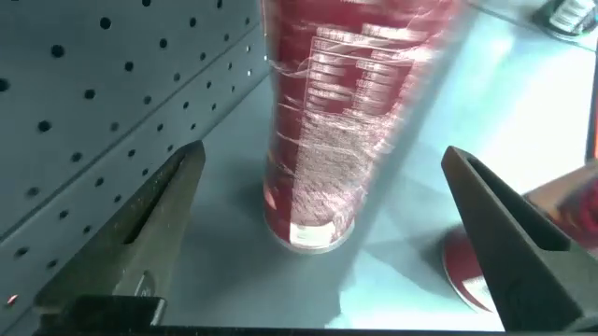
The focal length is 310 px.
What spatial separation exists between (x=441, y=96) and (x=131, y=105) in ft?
0.895

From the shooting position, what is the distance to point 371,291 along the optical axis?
0.651ft

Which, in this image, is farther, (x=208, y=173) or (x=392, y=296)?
(x=208, y=173)

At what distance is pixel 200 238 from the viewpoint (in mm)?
206

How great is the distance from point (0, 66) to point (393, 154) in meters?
0.242

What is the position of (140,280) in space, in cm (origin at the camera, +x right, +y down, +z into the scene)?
(-4.1, 2.9, 7.9)

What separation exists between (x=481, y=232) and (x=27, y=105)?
0.596 feet

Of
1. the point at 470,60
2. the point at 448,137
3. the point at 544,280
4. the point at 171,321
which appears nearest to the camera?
the point at 544,280

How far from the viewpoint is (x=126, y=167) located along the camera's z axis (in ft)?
0.626

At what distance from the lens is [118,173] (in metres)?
0.187

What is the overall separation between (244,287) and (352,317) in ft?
0.232

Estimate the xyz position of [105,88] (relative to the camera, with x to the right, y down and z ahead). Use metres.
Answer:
(-0.099, -0.042, 0.153)

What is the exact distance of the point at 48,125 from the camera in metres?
0.137

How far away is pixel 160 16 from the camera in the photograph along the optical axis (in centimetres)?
16.1

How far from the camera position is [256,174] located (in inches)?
9.27

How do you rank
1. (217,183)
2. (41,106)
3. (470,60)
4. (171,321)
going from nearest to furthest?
(41,106), (171,321), (217,183), (470,60)

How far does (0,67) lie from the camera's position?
0.113 meters

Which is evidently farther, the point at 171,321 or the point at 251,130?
the point at 251,130

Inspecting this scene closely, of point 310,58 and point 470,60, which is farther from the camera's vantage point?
point 470,60

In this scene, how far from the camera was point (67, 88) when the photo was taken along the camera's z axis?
13.7 centimetres

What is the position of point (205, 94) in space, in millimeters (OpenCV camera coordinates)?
(-70, -56, 225)

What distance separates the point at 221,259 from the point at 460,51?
33.7 cm

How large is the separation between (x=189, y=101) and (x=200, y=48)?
0.121 feet
